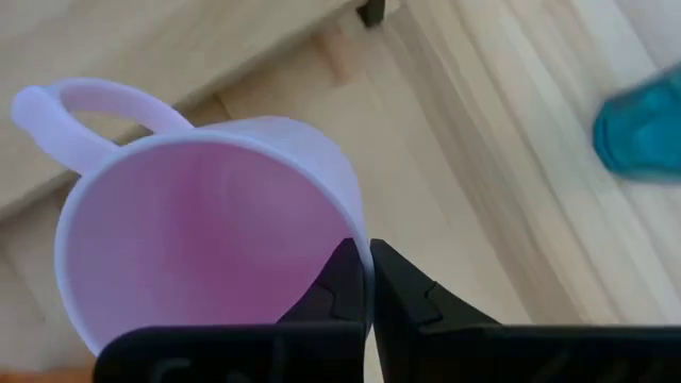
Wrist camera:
Which is farther from the spot the photo was taken from, the point at [263, 26] or the point at [597, 295]?
the point at [597, 295]
distance from camera to the point at [272, 105]?
0.233 m
Looking at this photo, what's the depth of the point at [446, 340]?
0.051 m
how much behind the point at [336, 252] is the point at [521, 90]
0.132 m
Depth reading at the point at [392, 343]?
0.078 m
From the point at [392, 343], how far is the point at [521, 90]?
0.209 m
How far is the point at [263, 26] located from the point at [446, 340]?
0.186 m
